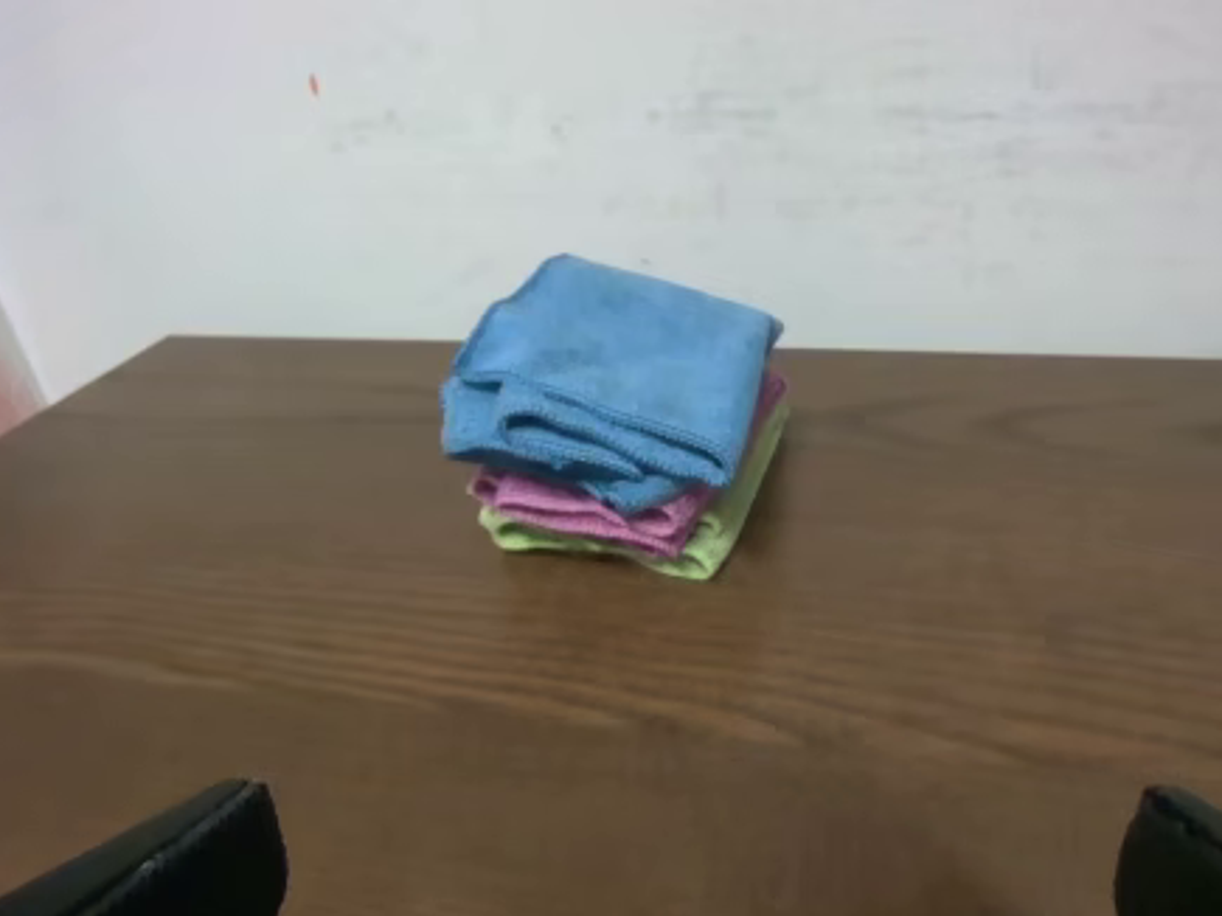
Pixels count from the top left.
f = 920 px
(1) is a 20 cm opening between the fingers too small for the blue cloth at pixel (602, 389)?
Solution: no
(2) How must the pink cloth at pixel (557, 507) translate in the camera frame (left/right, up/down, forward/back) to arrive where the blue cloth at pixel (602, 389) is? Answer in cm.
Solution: right 2, up 5, back 2
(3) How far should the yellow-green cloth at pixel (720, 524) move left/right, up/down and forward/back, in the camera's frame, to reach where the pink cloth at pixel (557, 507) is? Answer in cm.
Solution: left 7, up 1, back 2
